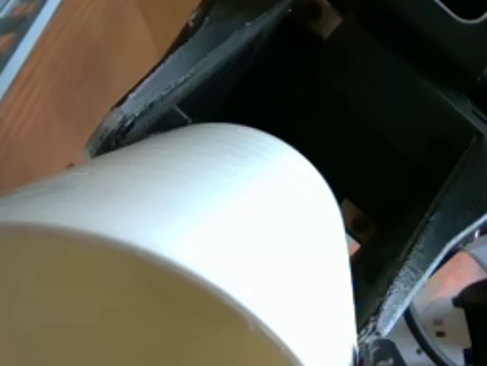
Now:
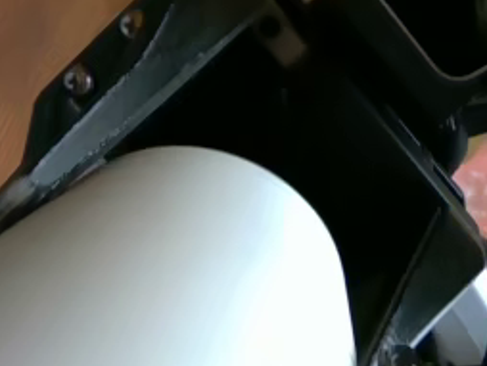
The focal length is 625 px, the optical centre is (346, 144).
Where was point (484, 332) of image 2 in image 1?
out of view
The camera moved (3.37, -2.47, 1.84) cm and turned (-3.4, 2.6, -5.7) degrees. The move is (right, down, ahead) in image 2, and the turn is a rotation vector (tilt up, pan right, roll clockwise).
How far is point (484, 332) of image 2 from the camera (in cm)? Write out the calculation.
Match in image 1: out of view, so can't triangulate
Estimated depth ≈ 42.4 cm
